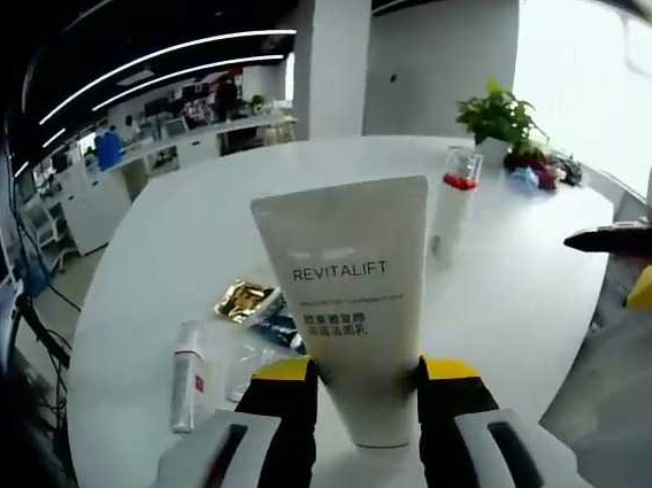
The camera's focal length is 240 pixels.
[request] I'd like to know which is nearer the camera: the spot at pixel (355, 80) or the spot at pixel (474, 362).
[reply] the spot at pixel (474, 362)
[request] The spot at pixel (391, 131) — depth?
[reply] roughly 2.998 m
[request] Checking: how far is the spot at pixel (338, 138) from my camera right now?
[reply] roughly 1.099 m
